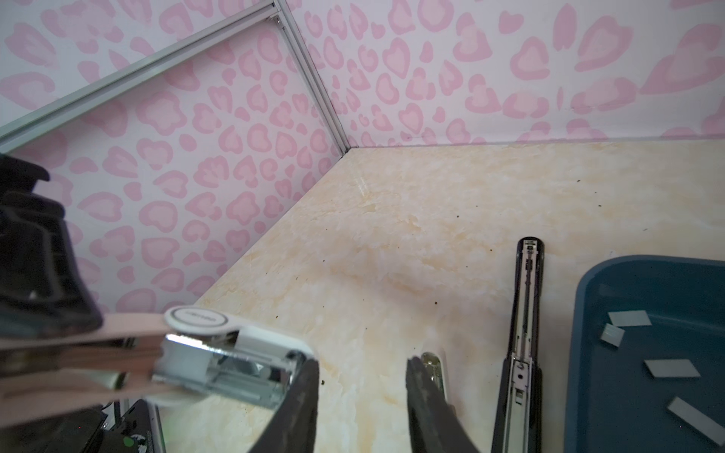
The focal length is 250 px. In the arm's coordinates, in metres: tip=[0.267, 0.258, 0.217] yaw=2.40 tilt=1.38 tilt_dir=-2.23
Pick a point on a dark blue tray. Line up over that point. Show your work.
Dark blue tray: at (580, 313)
Going straight down, the gripper lands: below the image
Offset right in the image ≈ 0.128 m
Offset up in the image ≈ 0.072 m
Image right, in the arm's axes = (cos(yaw), sin(yaw)) = (cos(2.40), sin(2.40)) = (-0.737, 0.675)
Image up, in the arm's axes = (-sin(yaw), cos(yaw)) = (-0.675, -0.737)
Move = offset right × image right + offset up × image up = 0.128 × (-0.737, 0.675) + 0.072 × (-0.675, -0.737) = (-0.143, 0.033) m
New position = tip + move = (0.267, 0.258) + (-0.143, 0.033) = (0.124, 0.291) m
Distance to move = √((-0.143)² + 0.033²) = 0.147 m
Lined up before the move (within 0.02 m)? 0.147 ≥ 0.02, so no
